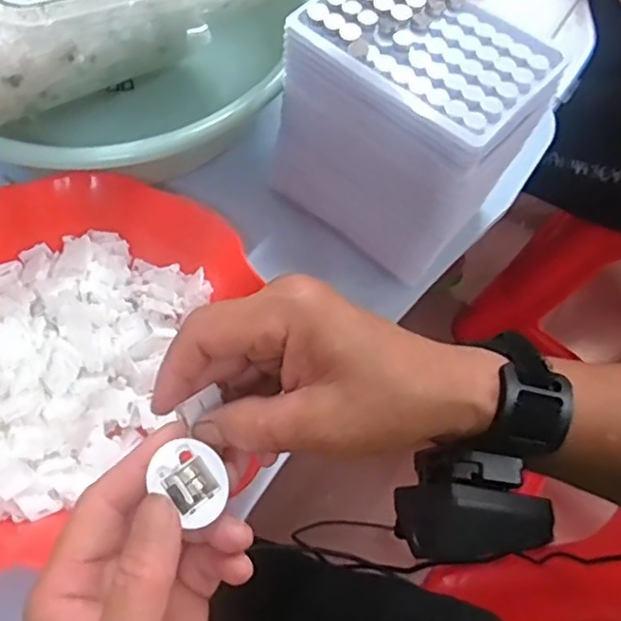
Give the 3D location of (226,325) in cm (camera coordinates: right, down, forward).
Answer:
(-3.3, 0.6, 24.5)

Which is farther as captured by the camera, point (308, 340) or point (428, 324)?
point (428, 324)

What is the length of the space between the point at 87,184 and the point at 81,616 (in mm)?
249

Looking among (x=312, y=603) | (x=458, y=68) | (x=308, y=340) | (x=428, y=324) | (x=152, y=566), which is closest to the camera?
(x=152, y=566)

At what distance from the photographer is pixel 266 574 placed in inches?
20.21

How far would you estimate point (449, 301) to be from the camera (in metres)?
1.189

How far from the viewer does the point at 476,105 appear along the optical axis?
1.121ft

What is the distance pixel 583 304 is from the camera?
1.359 metres

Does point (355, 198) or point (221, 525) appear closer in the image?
point (221, 525)

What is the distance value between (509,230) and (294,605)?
94.4 cm

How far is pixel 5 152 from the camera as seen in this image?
35.3 centimetres

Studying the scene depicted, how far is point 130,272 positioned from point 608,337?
1207 millimetres

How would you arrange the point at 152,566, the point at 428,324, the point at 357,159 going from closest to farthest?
the point at 152,566 → the point at 357,159 → the point at 428,324

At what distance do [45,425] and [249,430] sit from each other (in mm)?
160

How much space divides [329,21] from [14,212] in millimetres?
213

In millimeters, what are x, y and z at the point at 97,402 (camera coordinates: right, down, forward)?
(-126, 55, 373)

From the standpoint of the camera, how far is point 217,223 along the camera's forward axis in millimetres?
385

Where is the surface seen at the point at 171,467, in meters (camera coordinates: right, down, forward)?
(-0.053, 0.060, 0.242)

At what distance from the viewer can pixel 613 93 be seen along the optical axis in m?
0.714

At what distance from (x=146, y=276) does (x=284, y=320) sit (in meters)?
0.189

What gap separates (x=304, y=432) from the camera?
24.1cm

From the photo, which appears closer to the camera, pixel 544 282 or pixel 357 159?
pixel 357 159

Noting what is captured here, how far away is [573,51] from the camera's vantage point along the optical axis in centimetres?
67.7
